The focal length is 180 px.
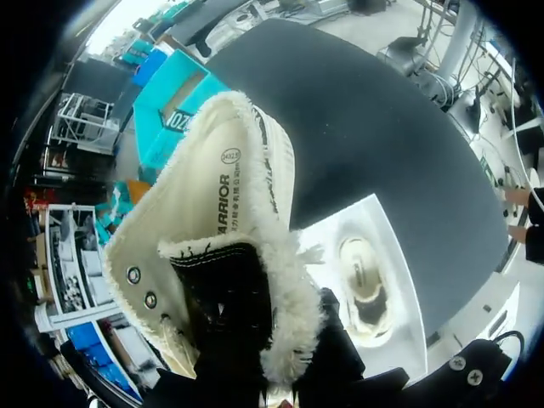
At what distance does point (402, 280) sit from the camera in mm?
289

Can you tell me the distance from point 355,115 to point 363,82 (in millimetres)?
108

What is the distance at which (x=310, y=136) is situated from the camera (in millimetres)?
369

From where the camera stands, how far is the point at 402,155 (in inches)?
11.73

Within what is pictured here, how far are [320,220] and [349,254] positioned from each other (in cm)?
9.3

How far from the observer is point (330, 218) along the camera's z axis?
348 millimetres

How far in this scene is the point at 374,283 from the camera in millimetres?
277

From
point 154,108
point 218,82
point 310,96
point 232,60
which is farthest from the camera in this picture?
point 154,108

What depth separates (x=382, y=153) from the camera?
1.032ft

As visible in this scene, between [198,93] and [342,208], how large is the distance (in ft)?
1.305

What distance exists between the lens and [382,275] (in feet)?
0.874

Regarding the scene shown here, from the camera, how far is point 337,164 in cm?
34.8

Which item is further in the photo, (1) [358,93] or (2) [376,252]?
(1) [358,93]

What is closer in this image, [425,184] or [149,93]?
[425,184]

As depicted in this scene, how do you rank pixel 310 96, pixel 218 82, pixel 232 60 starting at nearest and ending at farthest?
pixel 218 82, pixel 310 96, pixel 232 60

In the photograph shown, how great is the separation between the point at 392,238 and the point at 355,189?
12.7cm

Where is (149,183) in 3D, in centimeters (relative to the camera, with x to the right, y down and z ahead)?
(-130.7, -27.1, 147.9)

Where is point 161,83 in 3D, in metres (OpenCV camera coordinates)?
(-0.460, -0.503, 0.469)

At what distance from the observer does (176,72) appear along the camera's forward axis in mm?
471

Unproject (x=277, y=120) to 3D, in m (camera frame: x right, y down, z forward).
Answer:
(0.000, -0.216, 0.397)

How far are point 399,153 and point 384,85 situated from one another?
0.187m

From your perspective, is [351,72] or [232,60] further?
[232,60]

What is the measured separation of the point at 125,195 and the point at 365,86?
5.275ft
